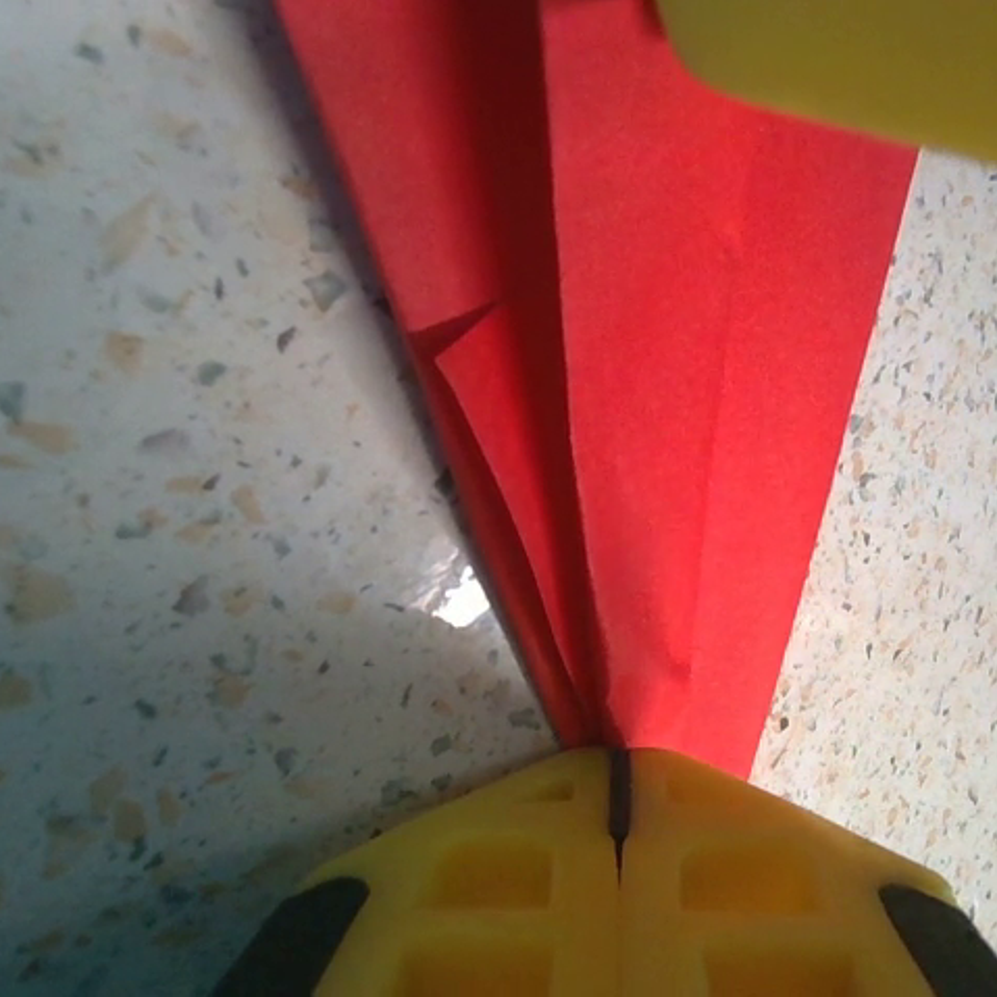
After going 20mm forward, am I still short of the red paper at (673, 415)?
a. Yes
b. No
b
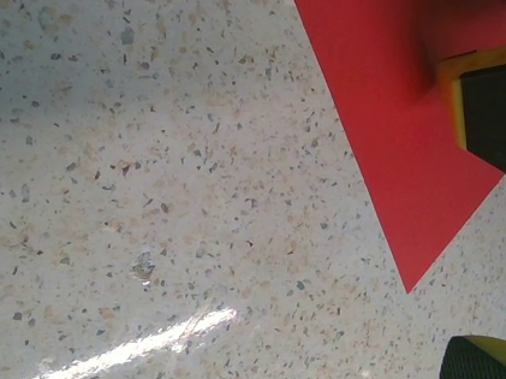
After going 220mm forward, am I still short of the red sheet at (391, 41)?
a. Yes
b. No
b
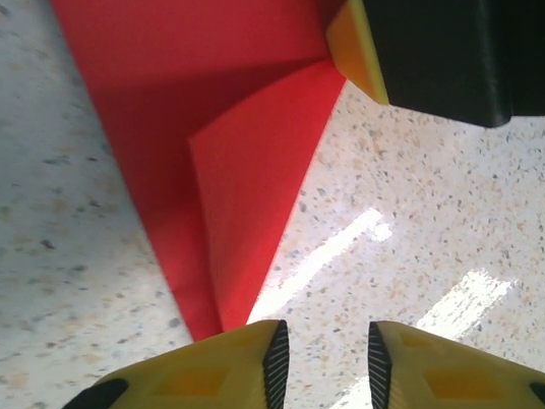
After going 100mm forward, am I still short of the folded paper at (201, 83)?
a. No
b. Yes
a
